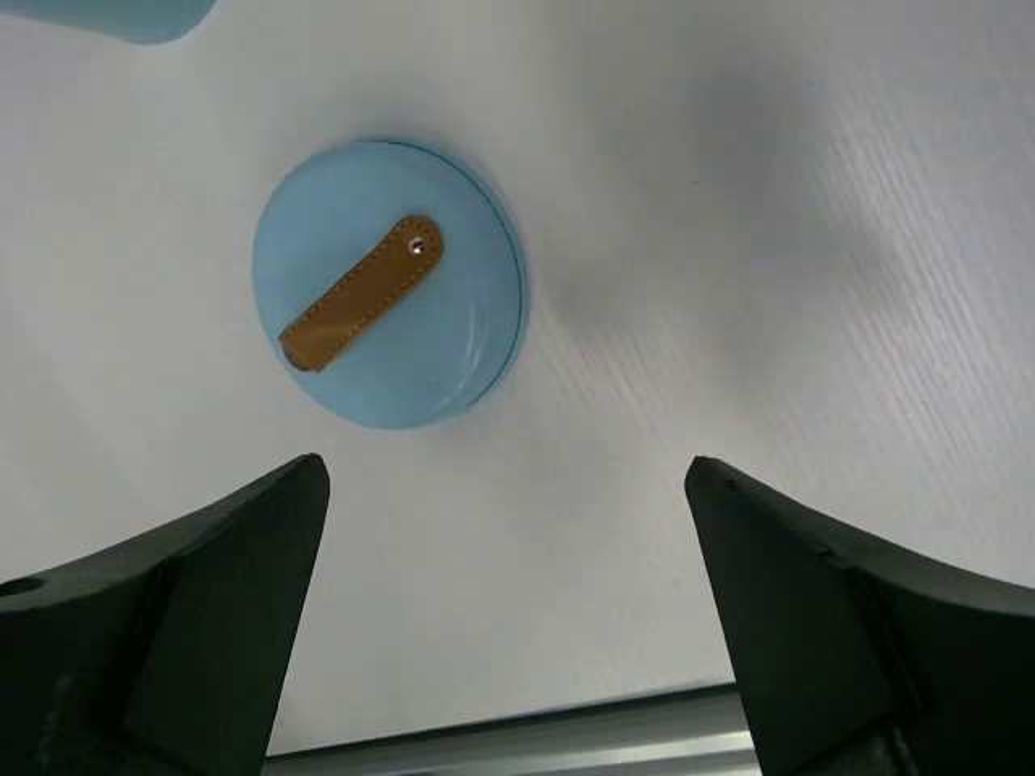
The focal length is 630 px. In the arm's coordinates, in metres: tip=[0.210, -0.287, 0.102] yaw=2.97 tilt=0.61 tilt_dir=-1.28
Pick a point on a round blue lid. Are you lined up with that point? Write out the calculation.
Round blue lid: pixel (443, 346)
Going straight down, the gripper lands at: (587, 372)
Offset right in the image ≈ -0.047 m
Offset up in the image ≈ 0.011 m
Image right, in the arm's axes = (cos(yaw), sin(yaw)) = (cos(2.97), sin(2.97)) = (-0.985, 0.171)
Image up, in the arm's axes = (-sin(yaw), cos(yaw)) = (-0.171, -0.985)
Move = offset right · image right + offset up · image up = -0.047 · (-0.985, 0.171) + 0.011 · (-0.171, -0.985) = (0.044, -0.019) m
Target = tip + move = (0.210, -0.287) + (0.044, -0.019) = (0.254, -0.306) m
Length of the move = √(0.044² + (-0.019)²) = 0.048 m
Lined up (within 0.02 m)? 0.048 ≥ 0.02, so no
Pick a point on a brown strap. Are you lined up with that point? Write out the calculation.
Brown strap: pixel (408, 254)
Going straight down, the gripper lands at: (587, 372)
Offset right in the image ≈ -0.055 m
Offset up in the image ≈ 0.043 m
Image right, in the arm's axes = (cos(yaw), sin(yaw)) = (cos(2.97), sin(2.97)) = (-0.985, 0.171)
Image up, in the arm's axes = (-sin(yaw), cos(yaw)) = (-0.171, -0.985)
Move = offset right · image right + offset up · image up = -0.055 · (-0.985, 0.171) + 0.043 · (-0.171, -0.985) = (0.047, -0.052) m
Target = tip + move = (0.210, -0.287) + (0.047, -0.052) = (0.257, -0.339) m
Length of the move = √(0.047² + (-0.052)²) = 0.070 m
Lined up (within 0.02 m)? 0.070 ≥ 0.02, so no
